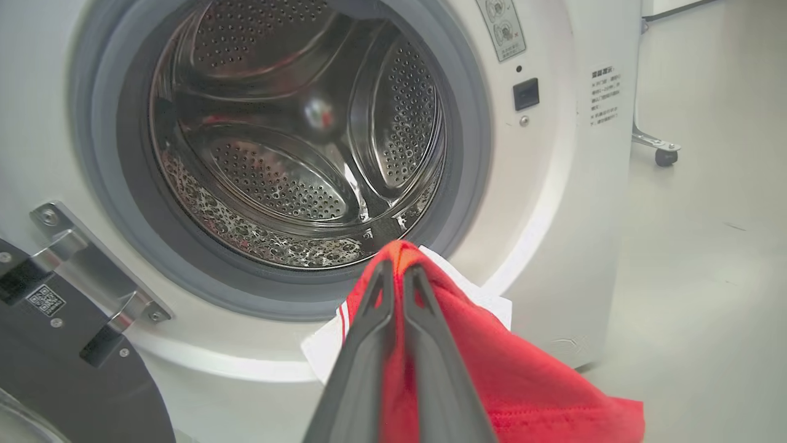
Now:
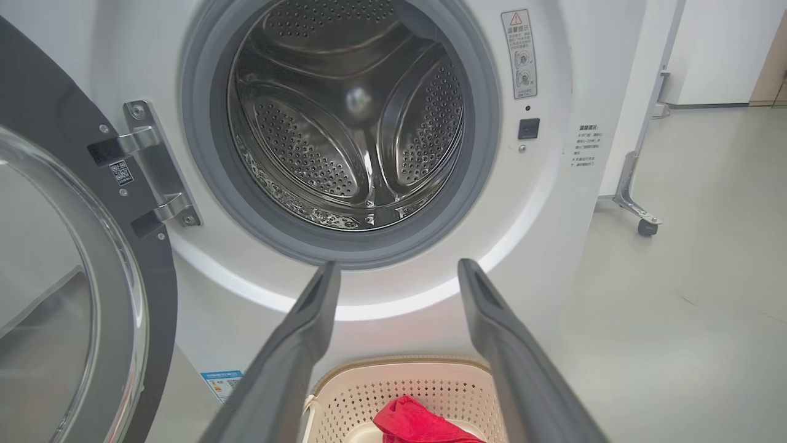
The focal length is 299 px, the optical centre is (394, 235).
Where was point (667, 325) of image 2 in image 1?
[719, 257]
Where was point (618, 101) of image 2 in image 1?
[632, 28]
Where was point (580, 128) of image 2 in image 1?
[593, 75]
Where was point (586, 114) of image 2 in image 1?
[595, 57]
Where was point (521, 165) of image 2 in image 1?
[528, 139]
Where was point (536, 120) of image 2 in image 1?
[533, 81]
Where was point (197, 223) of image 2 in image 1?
[166, 317]
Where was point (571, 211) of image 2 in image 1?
[602, 178]
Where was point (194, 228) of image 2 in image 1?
[166, 323]
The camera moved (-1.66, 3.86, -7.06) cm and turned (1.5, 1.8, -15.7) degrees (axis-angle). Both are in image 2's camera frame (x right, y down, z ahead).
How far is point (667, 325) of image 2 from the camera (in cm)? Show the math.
In image 1: (719, 257)
Lens distortion: too large to triangulate
Estimated depth ≈ 78.5 cm
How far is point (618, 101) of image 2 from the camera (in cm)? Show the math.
In image 1: (632, 28)
Lens distortion: too large to triangulate
Estimated depth ≈ 31.1 cm
